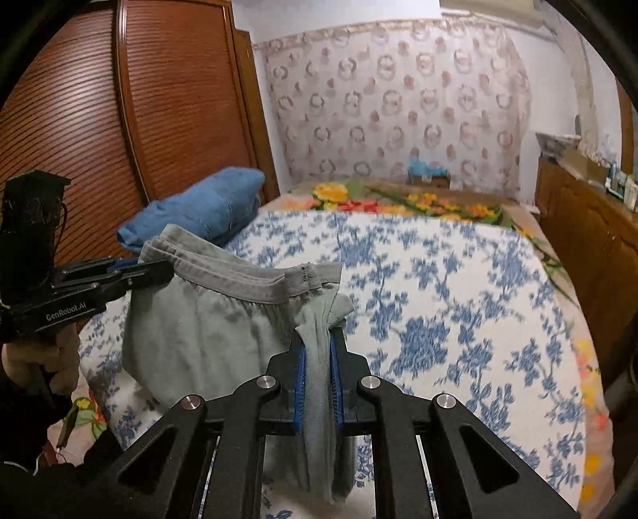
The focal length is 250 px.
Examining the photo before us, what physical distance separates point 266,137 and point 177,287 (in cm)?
235.8

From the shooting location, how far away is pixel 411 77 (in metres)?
1.417

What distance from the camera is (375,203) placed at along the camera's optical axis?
3.980 ft

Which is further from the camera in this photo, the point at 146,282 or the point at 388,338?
the point at 388,338

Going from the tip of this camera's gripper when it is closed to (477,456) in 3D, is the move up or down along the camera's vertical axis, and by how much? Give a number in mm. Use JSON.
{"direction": "down", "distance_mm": 18}

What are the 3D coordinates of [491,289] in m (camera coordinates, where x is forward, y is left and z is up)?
(0.275, -0.233, -0.020)

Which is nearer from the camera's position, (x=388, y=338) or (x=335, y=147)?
(x=388, y=338)

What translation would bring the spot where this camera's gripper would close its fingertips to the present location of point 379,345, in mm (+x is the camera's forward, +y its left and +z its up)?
(114, -63, -35)

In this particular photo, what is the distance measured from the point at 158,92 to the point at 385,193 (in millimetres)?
1245

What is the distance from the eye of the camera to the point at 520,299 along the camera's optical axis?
0.248 metres

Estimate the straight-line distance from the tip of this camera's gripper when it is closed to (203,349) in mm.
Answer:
92

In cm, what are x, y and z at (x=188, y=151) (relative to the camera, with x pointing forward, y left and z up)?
(90.6, 55.7, 53.5)

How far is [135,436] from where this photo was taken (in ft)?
0.566

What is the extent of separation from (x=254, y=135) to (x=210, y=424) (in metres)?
1.536

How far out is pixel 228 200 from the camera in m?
0.410

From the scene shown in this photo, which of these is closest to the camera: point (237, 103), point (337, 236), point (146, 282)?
point (146, 282)

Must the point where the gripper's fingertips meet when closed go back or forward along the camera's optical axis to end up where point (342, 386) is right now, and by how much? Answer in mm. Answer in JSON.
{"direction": "back", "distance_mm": 47}

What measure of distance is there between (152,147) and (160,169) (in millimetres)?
103

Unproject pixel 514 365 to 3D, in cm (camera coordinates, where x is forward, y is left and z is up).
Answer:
(18.0, -19.6, -9.0)

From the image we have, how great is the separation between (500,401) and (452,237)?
298 millimetres

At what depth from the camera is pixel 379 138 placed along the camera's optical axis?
1834mm

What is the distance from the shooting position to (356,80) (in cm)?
159.6

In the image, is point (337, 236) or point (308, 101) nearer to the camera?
point (337, 236)

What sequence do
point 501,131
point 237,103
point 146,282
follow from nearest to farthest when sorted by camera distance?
1. point 146,282
2. point 237,103
3. point 501,131

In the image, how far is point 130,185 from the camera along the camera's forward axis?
0.714 metres

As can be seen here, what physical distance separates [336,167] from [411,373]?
7.222ft

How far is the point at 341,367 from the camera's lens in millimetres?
92
